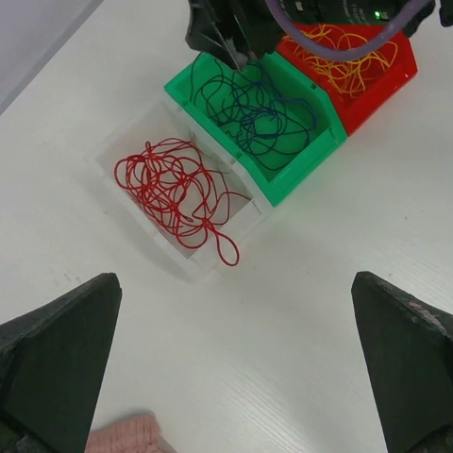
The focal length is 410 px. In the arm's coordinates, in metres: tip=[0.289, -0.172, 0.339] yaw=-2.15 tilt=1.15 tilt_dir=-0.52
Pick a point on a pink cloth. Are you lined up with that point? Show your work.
Pink cloth: at (138, 433)
Going straight down, the gripper lands at: (279, 319)
Error right in the image ≈ -0.151 m
Error up in the image ≈ -0.118 m
Image right, in the arm's axes = (cos(yaw), sin(yaw)) = (cos(-2.15), sin(-2.15)) = (-0.547, -0.837)
Image up, in the arm's axes = (-sin(yaw), cos(yaw)) = (0.837, -0.547)
Move = error right * image right + error up * image up = -0.151 * (-0.547, -0.837) + (-0.118) * (0.837, -0.547) = (-0.016, 0.191) m
Goal = tip + move = (0.289, -0.172) + (-0.016, 0.191) = (0.273, 0.019) m
Distance to move = sqrt((-0.016)^2 + 0.191^2) = 0.192 m
Lined up (within 0.02 m)? 0.192 >= 0.02, so no
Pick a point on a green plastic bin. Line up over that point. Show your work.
Green plastic bin: at (276, 183)
Going straight down, the gripper lands at: (279, 319)
Error right in the image ≈ 0.004 m
Error up in the image ≈ 0.145 m
Image right, in the arm's axes = (cos(yaw), sin(yaw)) = (cos(-2.15), sin(-2.15)) = (-0.547, -0.837)
Image up, in the arm's axes = (-sin(yaw), cos(yaw)) = (0.837, -0.547)
Move = error right * image right + error up * image up = 0.004 * (-0.547, -0.837) + 0.145 * (0.837, -0.547) = (0.119, -0.083) m
Goal = tip + move = (0.289, -0.172) + (0.119, -0.083) = (0.408, -0.255) m
Distance to move = sqrt(0.119^2 + (-0.083)^2) = 0.145 m
Lined up to begin with (within 0.02 m)? 0.145 >= 0.02, so no
